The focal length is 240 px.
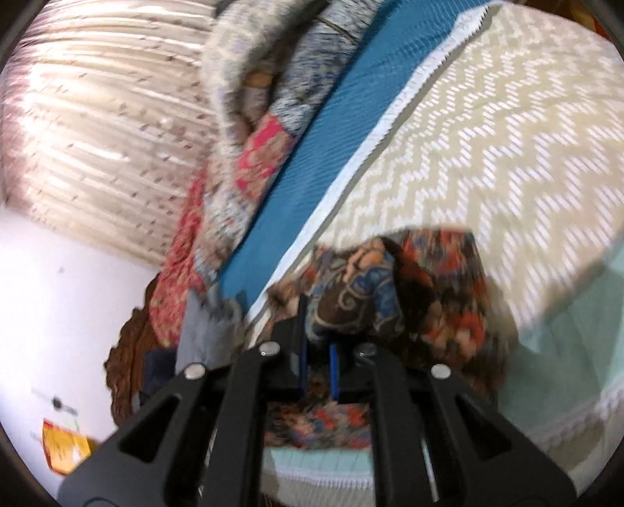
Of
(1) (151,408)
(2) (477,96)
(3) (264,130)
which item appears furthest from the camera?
(3) (264,130)

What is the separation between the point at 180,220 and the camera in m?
1.346

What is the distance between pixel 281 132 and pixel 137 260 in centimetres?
174.6

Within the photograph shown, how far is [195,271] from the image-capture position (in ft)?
3.190

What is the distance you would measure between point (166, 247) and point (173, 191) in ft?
1.666

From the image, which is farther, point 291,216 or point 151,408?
point 291,216

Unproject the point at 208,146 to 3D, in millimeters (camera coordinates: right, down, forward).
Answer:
(-618, -587, 1209)

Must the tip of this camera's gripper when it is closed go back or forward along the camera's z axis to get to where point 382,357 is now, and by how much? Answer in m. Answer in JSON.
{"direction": "back", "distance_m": 0.055}

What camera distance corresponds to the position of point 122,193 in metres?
1.211

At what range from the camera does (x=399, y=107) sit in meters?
0.290

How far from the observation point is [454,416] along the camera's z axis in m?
0.046

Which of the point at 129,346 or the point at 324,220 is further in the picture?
the point at 129,346

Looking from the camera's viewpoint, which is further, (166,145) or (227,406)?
(166,145)

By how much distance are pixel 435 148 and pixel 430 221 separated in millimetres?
85

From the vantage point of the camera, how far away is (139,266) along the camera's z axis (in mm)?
1595

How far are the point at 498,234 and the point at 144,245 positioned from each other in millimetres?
2022

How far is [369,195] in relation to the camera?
0.309 m

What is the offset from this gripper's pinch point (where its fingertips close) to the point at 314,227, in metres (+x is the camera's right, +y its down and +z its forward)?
(-0.004, -0.072, 0.291)

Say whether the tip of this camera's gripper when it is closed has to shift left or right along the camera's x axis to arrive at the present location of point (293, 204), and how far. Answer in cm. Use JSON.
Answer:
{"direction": "left", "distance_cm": 5.2}

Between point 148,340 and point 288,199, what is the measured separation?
1413mm

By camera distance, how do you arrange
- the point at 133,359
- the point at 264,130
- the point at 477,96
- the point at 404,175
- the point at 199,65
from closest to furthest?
the point at 477,96 < the point at 404,175 < the point at 264,130 < the point at 199,65 < the point at 133,359

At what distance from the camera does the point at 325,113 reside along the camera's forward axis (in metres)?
0.493

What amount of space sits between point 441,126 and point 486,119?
60mm

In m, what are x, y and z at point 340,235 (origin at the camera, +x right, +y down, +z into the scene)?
(0.035, -0.018, 0.348)

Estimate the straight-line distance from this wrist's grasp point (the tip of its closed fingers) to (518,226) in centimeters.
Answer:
16.1

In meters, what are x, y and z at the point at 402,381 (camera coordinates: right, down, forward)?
(0.027, 0.041, 0.063)

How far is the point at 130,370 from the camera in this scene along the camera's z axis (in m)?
1.013
